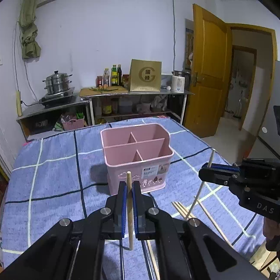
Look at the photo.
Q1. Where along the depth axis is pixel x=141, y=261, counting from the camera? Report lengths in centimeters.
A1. Its depth is about 17.0 cm.

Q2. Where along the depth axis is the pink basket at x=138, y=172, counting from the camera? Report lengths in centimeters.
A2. Its depth is about 27.0 cm.

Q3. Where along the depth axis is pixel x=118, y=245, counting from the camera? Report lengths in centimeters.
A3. Its depth is about 19.5 cm.

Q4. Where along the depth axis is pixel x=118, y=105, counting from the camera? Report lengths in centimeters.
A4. Its depth is about 150.4 cm.

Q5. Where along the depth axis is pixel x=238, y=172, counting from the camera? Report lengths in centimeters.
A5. Its depth is about 12.3 cm.

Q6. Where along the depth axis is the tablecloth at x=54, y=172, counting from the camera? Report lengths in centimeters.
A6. Its depth is about 33.7 cm.

